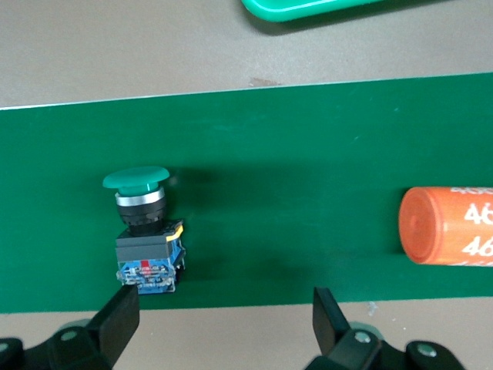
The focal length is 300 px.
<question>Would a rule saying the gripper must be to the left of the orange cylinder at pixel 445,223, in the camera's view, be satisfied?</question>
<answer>yes</answer>
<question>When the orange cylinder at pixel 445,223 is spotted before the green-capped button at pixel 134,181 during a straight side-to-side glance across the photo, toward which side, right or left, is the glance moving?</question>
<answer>left</answer>
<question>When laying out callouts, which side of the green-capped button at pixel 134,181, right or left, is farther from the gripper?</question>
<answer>left</answer>
